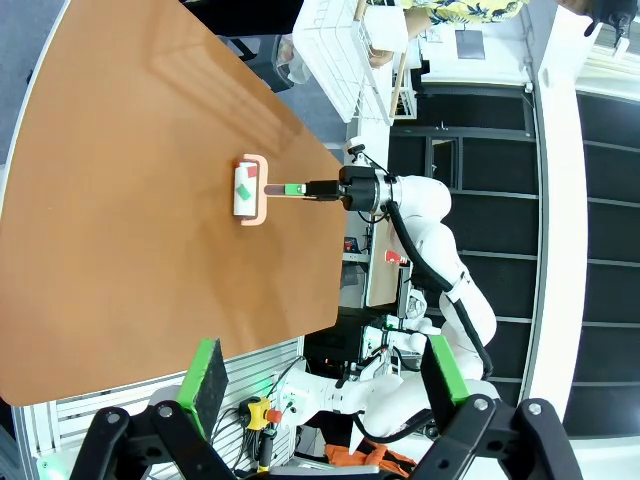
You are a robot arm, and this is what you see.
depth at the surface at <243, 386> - 877 millimeters
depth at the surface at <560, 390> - 2671 millimeters
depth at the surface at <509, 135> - 3141 millimeters
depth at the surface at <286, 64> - 1680 millimeters
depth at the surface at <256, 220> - 688 millimeters
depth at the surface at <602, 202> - 2715 millimeters
